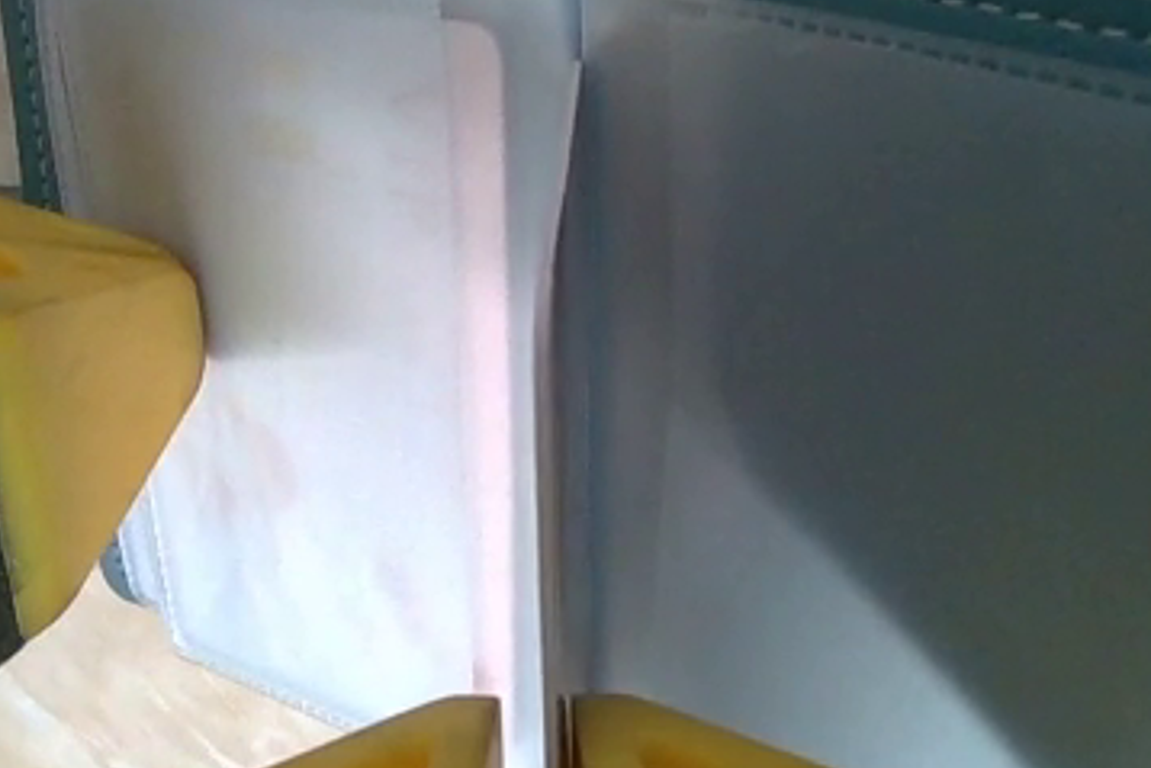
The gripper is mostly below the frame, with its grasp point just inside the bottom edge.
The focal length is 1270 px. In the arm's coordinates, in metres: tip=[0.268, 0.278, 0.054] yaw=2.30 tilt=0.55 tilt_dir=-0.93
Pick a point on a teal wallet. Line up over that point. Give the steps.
Teal wallet: at (985, 384)
Where the gripper would land: (731, 521)
Offset right in the image ≈ 0.021 m
Offset up in the image ≈ 0.020 m
Image right, in the arm's axes = (cos(yaw), sin(yaw)) = (cos(2.30), sin(2.30)) = (-0.666, 0.746)
Image up, in the arm's axes = (-sin(yaw), cos(yaw)) = (-0.746, -0.666)
Move = offset right * image right + offset up * image up = 0.021 * (-0.666, 0.746) + 0.020 * (-0.746, -0.666) = (-0.029, 0.002) m
Target = tip + move = (0.268, 0.278) + (-0.029, 0.002) = (0.239, 0.280) m
Distance to move = sqrt((-0.029)^2 + 0.002^2) = 0.029 m
Already lined up (within 0.02 m)? 0.029 >= 0.02, so no
